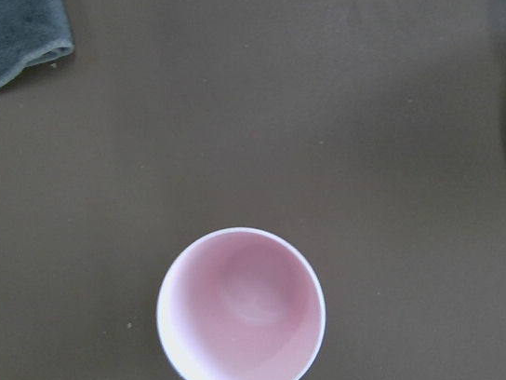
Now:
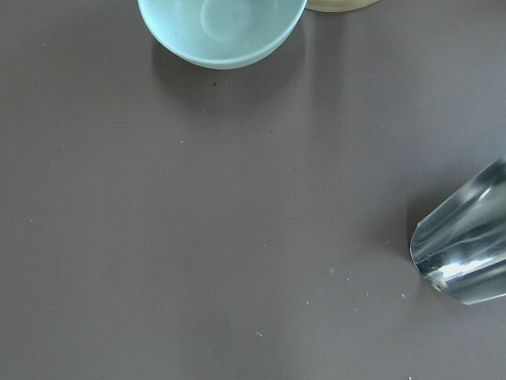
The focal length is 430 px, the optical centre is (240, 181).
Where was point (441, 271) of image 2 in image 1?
out of view
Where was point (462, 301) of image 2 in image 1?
out of view
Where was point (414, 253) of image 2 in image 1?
out of view
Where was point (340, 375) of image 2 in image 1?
out of view
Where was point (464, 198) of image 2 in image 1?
out of view
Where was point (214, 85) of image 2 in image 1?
out of view
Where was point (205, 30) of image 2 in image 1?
out of view
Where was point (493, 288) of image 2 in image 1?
out of view
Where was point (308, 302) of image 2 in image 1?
out of view
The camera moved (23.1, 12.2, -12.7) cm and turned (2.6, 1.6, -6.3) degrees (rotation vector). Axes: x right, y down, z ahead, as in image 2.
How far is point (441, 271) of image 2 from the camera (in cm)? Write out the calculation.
In image 1: out of view, so can't triangulate
Depth ≈ 33.2 cm
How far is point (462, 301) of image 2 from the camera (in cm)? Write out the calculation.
In image 1: out of view, so can't triangulate
Depth ≈ 33.1 cm
